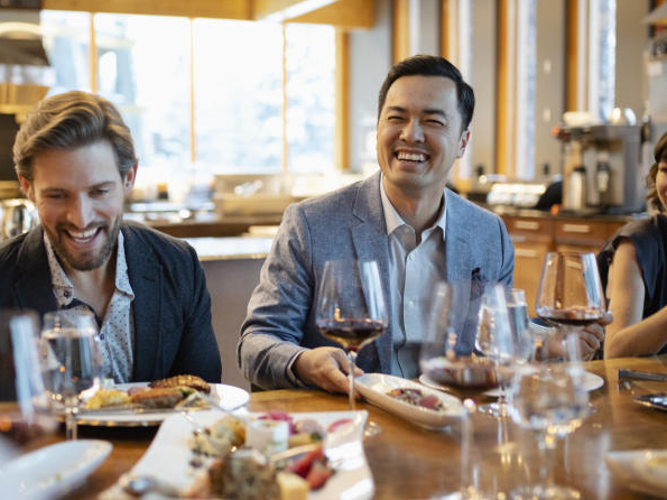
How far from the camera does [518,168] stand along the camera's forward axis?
28.1ft

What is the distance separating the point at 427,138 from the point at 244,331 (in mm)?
694

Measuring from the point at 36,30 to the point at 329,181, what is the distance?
336cm

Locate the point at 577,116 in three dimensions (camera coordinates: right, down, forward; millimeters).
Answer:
(1748, -965, 6504)

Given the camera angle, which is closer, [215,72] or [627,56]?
[627,56]

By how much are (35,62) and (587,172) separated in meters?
5.05

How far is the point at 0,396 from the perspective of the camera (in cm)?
88

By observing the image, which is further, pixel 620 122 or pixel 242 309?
pixel 620 122

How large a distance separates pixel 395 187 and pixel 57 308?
3.08 ft

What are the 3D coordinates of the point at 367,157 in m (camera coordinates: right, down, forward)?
(0.38, -1.07, 10.24)

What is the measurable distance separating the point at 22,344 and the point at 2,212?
287 centimetres

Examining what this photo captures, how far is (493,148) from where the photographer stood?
28.2ft

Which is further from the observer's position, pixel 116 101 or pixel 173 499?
pixel 116 101

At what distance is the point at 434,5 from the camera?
932 cm

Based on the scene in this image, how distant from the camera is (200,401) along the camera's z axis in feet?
4.80

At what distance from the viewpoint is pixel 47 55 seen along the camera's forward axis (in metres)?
8.72

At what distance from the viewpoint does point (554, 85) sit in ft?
25.4

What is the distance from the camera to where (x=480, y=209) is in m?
2.52

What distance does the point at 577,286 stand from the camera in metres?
1.65

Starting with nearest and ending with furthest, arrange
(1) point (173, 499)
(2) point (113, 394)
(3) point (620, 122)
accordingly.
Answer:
(1) point (173, 499), (2) point (113, 394), (3) point (620, 122)

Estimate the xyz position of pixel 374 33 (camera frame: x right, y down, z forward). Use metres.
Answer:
(0.49, -2.59, 10.57)

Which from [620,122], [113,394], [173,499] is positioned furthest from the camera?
[620,122]

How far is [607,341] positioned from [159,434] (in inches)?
63.9
